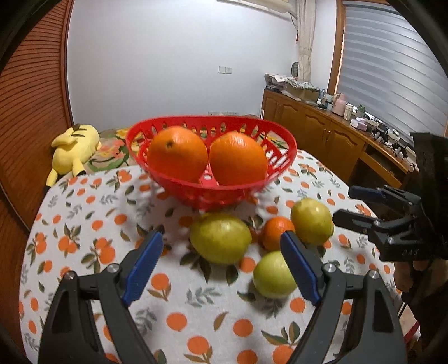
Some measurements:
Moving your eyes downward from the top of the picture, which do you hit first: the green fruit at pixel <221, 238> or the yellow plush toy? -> The yellow plush toy.
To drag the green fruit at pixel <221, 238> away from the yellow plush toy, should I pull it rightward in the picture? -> Yes.
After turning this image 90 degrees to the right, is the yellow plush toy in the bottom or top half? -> Top.
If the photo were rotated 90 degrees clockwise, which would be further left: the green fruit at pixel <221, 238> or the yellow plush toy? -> The green fruit.
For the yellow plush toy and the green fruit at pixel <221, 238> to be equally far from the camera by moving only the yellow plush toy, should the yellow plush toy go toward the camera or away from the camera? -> Toward the camera.
